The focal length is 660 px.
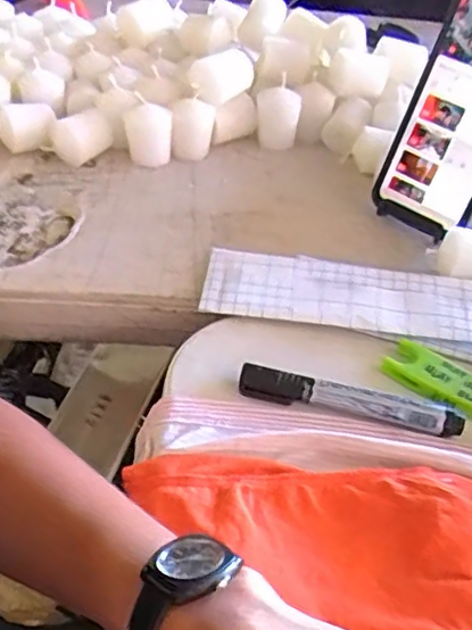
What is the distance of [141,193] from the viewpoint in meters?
0.545

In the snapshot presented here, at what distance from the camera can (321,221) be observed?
540 millimetres

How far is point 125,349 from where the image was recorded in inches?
39.12

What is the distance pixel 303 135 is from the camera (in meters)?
0.631

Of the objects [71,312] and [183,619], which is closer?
[183,619]

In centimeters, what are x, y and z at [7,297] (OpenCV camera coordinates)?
(-15.7, -1.1, 46.0)

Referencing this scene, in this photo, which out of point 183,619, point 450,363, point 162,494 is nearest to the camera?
point 183,619

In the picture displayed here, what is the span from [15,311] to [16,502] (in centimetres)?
19.4

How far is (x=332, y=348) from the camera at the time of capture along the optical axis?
442mm

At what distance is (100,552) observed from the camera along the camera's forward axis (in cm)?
26.6

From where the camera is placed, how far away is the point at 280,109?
0.614 meters

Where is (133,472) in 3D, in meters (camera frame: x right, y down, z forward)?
(-0.056, 0.086, 0.355)

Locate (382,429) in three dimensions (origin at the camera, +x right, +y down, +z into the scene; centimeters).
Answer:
(8.9, 6.9, 39.4)

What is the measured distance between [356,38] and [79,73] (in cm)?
25.2

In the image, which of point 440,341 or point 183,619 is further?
point 440,341

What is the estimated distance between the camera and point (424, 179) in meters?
0.522

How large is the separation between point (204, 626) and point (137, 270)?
0.296 m

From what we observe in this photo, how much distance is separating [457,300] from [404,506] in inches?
7.21

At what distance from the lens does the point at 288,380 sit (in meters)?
0.402

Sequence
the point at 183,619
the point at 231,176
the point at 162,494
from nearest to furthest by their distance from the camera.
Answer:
the point at 183,619
the point at 162,494
the point at 231,176

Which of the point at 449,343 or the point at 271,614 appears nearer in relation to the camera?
the point at 271,614

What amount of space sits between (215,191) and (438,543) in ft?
1.104

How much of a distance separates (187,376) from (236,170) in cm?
23.7
